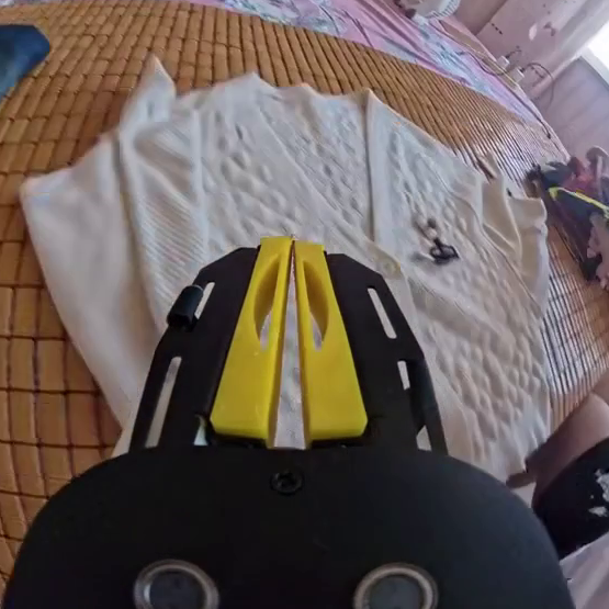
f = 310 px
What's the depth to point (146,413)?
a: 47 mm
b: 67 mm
b
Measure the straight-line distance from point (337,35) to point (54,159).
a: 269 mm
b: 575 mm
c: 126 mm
b
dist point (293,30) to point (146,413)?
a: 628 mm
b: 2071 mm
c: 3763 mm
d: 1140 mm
a
